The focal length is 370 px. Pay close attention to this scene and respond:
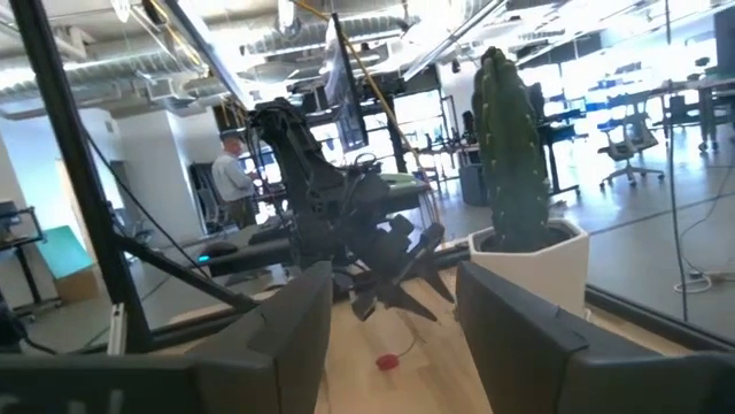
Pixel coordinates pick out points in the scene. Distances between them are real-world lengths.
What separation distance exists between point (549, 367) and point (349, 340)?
0.55 meters

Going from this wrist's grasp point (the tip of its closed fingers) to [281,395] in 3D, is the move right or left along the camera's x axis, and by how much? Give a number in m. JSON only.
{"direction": "left", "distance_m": 0.024}

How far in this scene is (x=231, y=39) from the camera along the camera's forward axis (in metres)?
4.19

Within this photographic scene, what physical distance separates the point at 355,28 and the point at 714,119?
13.139 ft

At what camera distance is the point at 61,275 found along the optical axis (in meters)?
3.86

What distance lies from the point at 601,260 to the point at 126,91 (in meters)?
5.45

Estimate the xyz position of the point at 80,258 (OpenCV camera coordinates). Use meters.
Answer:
(-3.108, 0.533, 4.052)

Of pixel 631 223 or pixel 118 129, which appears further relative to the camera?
pixel 118 129

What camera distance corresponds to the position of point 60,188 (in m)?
4.22

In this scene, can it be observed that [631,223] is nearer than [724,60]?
Yes

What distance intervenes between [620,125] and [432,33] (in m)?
2.46

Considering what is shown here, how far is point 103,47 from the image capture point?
4038mm

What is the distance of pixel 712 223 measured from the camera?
2.74m

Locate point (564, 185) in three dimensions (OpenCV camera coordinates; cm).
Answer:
(231.0, -27.4, 428.8)

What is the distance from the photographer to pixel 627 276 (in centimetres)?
223.9

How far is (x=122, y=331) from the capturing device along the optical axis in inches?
25.71

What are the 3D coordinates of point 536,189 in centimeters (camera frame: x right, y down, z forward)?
(19.8, -2.3, 42.8)

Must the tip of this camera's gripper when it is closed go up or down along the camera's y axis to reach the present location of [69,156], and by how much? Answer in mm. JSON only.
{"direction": "up", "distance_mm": 108}

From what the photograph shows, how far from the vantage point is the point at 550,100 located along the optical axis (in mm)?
4666

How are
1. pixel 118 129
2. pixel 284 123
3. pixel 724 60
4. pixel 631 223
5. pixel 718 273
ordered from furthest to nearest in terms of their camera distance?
pixel 118 129 > pixel 724 60 > pixel 631 223 > pixel 718 273 > pixel 284 123

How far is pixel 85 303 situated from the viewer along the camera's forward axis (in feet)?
13.01

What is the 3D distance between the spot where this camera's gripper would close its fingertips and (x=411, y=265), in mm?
442

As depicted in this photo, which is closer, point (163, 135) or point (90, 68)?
point (90, 68)

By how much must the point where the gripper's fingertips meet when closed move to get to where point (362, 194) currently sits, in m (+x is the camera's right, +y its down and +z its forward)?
(-0.014, -0.038, 0.407)

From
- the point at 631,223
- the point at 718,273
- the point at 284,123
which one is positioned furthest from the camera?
the point at 631,223

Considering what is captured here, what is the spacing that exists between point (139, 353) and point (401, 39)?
4.91 metres

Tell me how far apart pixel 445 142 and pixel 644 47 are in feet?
8.14
